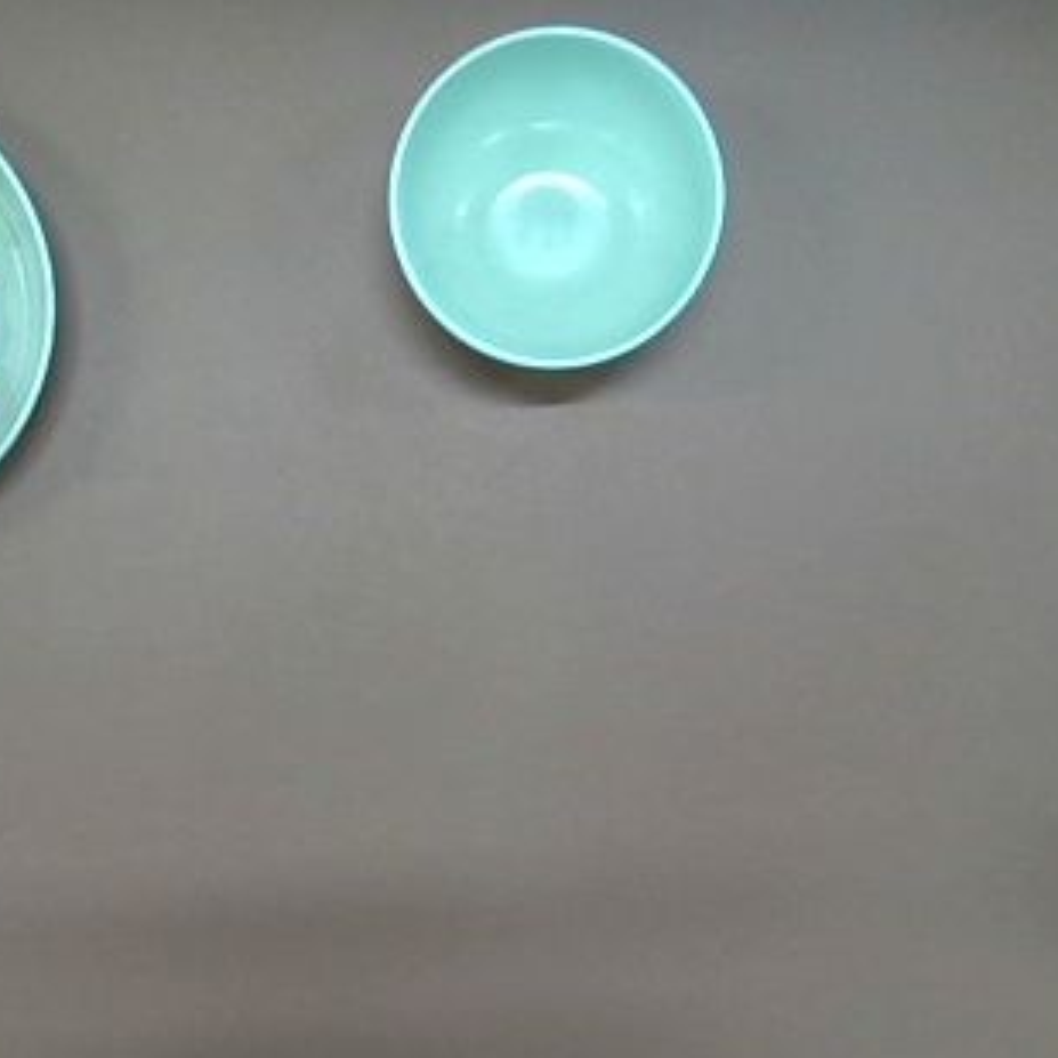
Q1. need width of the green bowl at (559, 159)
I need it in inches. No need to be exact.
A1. Approximately 5 inches.

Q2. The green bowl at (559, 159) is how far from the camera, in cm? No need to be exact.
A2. 57 centimeters, roughly.

